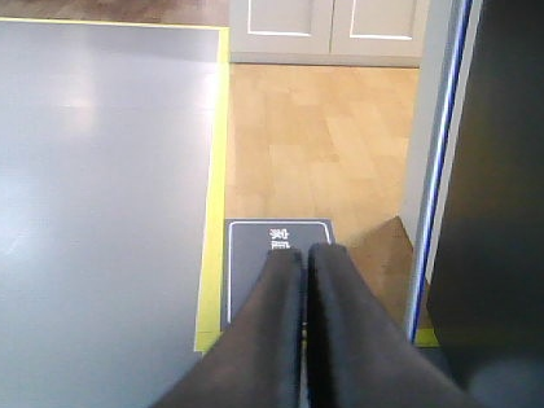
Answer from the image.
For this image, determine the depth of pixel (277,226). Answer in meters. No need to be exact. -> It's about 1.78 meters away.
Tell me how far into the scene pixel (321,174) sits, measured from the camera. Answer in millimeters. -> About 2094 millimeters.
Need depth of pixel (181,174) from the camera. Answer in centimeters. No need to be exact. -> Estimated at 206 centimeters.
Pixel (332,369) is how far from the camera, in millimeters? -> About 88 millimeters.
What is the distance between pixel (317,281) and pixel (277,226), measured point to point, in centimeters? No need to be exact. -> About 168 centimeters apart.
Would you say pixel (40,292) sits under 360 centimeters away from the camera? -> yes
